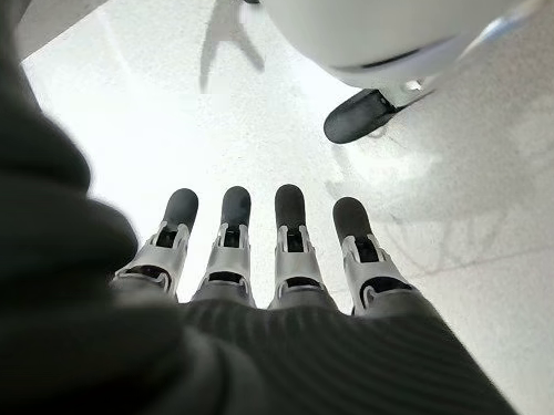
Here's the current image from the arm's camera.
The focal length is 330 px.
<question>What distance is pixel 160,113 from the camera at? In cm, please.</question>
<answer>About 66.8 centimetres.</answer>
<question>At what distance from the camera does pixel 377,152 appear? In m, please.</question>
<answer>Roughly 0.594 metres from the viewpoint.</answer>
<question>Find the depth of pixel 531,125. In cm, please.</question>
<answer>Approximately 53.5 centimetres.</answer>
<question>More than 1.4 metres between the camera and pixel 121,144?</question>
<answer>No</answer>
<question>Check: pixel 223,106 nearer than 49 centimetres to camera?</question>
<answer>No</answer>
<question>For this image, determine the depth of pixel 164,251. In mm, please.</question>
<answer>The depth is 99 millimetres.</answer>
